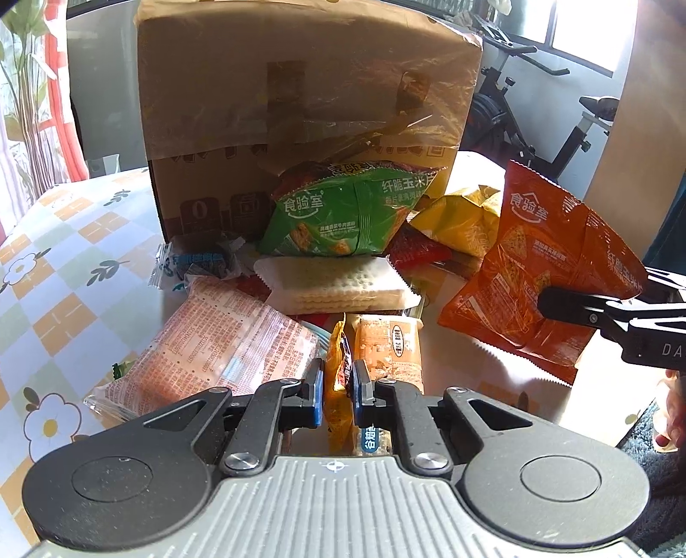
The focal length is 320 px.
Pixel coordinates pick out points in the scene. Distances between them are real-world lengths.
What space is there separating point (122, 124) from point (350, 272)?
145.9 centimetres

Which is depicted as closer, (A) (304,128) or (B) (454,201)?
(A) (304,128)

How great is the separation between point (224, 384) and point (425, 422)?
0.083 m

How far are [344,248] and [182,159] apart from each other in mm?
148

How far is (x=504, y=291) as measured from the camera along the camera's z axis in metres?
0.192

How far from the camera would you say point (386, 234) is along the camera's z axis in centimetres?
23.7

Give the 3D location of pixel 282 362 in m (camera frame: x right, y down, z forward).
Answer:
(-0.026, 0.035, 0.149)

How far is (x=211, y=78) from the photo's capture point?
0.183 meters

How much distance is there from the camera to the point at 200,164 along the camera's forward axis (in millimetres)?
228

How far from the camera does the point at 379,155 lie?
27.1 cm

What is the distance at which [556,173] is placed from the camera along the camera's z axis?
112.6cm

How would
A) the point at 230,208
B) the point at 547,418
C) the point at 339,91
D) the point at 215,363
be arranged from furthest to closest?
the point at 230,208 > the point at 339,91 > the point at 547,418 > the point at 215,363

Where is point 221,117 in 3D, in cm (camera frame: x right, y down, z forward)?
(-8.7, -13.1, 20.7)

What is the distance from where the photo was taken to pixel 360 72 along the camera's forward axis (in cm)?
21.2

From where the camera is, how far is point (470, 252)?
0.974 feet

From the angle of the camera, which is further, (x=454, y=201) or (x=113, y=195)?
(x=113, y=195)

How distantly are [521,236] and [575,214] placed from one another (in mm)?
39
